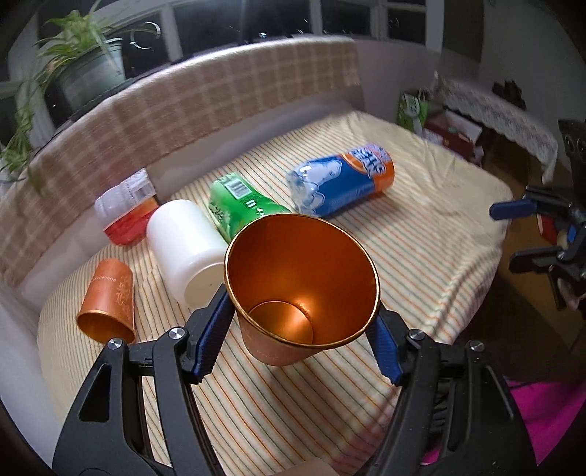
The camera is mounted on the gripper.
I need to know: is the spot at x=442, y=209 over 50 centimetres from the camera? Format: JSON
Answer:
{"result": false}
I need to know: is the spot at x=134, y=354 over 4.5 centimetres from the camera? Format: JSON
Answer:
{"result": true}
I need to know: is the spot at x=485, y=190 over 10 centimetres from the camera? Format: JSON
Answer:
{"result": true}
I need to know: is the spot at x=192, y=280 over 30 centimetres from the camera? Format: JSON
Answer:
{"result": false}
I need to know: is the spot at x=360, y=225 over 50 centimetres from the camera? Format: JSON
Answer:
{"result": false}
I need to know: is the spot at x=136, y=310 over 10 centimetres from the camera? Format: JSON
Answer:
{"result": true}
